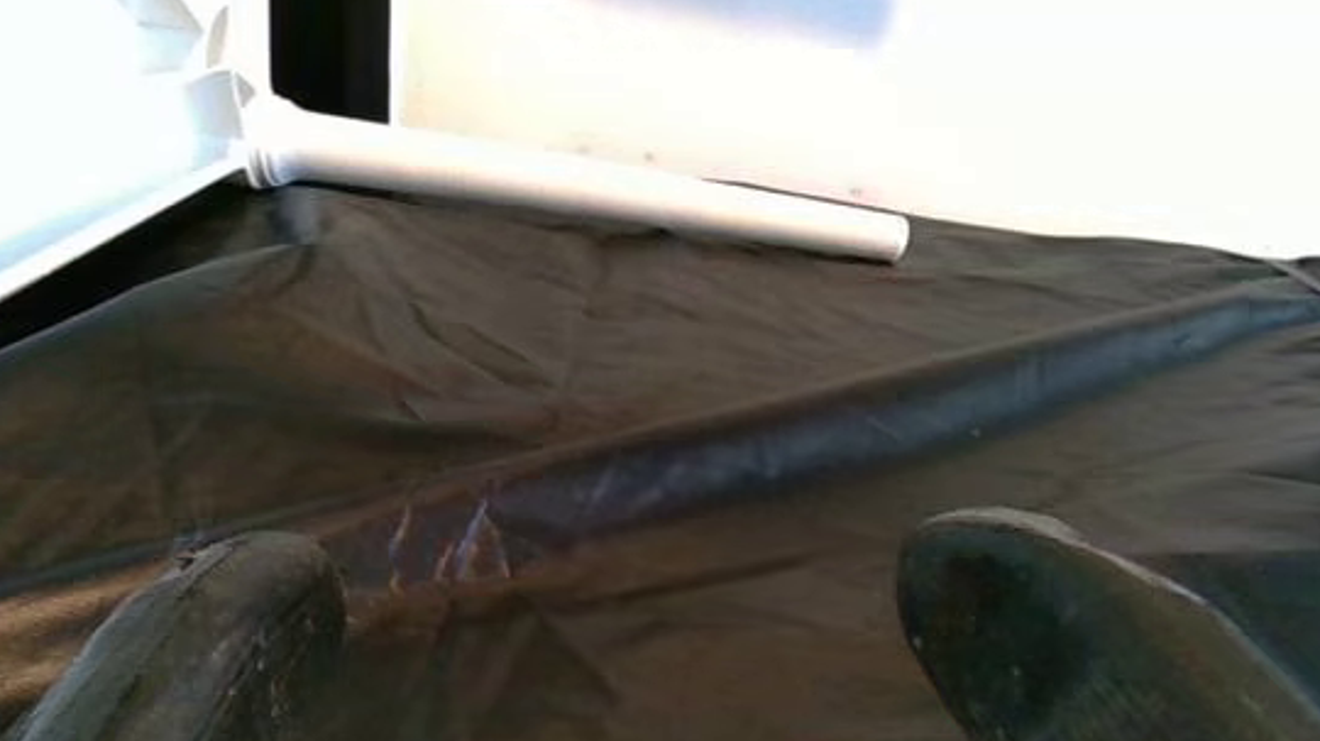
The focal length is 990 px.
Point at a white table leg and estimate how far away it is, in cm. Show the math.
Location: (570, 184)
Endpoints: (249, 140), (902, 218)
Size in pixels = √((902 − 249)² + (218 − 140)²) = 658 px
Real size ≈ 37.2 cm
Distance = focal length × real size / size in pixels = 990 × 37.2 / 658 = 56.0 cm
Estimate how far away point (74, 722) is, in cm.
6.4
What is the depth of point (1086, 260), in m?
0.598
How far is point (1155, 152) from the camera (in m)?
0.663
